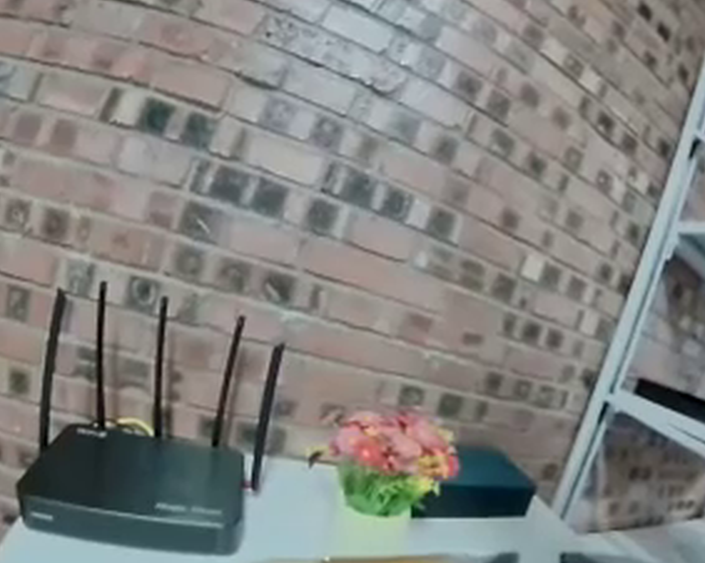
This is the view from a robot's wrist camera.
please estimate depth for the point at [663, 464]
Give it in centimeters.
75.2 centimeters.
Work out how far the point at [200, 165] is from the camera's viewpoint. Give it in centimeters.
58.1 centimeters.
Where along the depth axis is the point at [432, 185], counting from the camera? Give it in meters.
0.625 meters.
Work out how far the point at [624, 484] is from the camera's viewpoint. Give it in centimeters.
72.7 centimeters.
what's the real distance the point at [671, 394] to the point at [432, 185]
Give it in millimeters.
613 millimeters.
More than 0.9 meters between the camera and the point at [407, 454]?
No.
